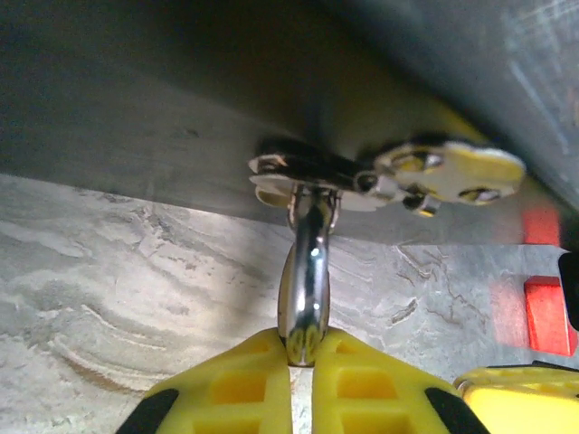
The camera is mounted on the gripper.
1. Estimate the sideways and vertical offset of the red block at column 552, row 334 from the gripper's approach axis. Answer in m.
right by 0.215 m / down by 0.144 m
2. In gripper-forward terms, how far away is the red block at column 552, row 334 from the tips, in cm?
15.8 cm
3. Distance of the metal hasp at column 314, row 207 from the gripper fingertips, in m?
0.047 m
